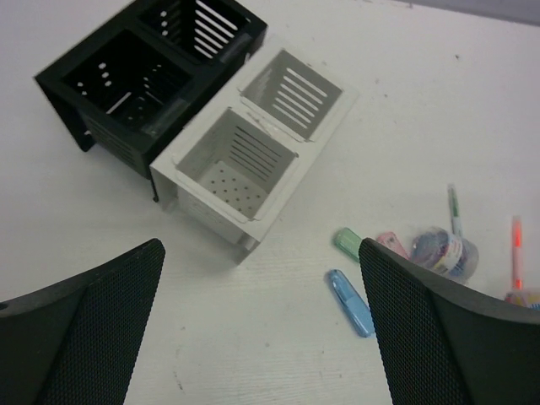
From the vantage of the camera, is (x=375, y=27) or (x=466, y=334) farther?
(x=375, y=27)

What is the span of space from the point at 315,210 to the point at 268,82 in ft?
0.549

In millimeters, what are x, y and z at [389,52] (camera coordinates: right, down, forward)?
(189, -252, 541)

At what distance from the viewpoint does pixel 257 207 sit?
381 millimetres

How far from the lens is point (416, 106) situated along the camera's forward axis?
1.699ft

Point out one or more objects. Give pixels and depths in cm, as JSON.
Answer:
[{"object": "white box", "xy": [253, 143], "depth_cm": 31.2}, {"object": "black box", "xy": [143, 67], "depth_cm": 32.5}, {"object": "blue stick", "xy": [350, 301], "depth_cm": 38.3}]

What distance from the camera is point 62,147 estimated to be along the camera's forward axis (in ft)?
1.215

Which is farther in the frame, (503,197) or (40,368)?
(503,197)

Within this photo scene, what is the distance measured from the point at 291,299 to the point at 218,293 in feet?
0.274

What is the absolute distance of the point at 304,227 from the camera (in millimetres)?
411

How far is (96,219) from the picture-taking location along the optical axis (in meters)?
0.356

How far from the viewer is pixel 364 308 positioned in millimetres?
384

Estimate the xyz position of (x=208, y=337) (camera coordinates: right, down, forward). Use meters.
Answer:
(-0.070, 0.141, 0.347)

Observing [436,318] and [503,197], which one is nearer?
[436,318]

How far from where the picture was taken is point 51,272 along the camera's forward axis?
0.331m

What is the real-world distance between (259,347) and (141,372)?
121mm

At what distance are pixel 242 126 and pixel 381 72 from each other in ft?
1.088

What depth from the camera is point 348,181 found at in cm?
44.6
